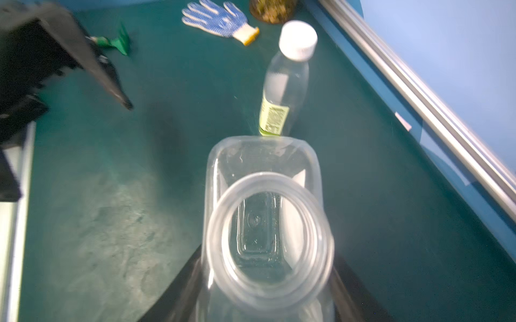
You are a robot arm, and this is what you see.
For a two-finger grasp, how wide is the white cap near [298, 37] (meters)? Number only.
0.041
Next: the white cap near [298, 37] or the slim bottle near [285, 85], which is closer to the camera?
white cap
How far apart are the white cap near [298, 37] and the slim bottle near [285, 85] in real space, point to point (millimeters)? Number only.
54
